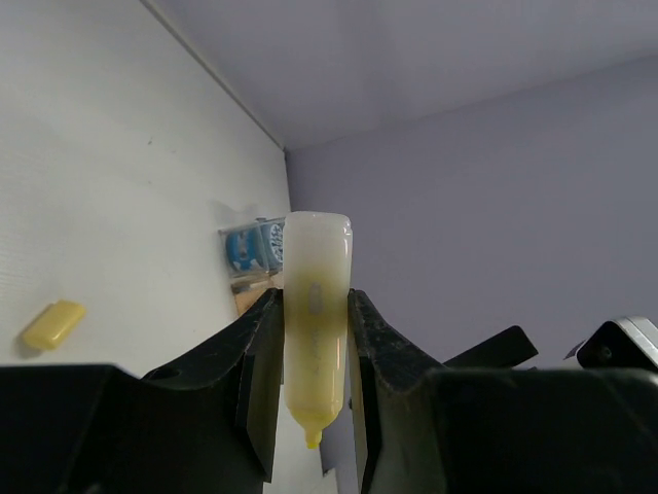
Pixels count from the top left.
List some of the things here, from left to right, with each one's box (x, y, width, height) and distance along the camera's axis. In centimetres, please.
- yellow block: [23, 301, 63, 49]; 29.6 cm
- blue plastic package: [220, 218, 64, 59]; 57.5 cm

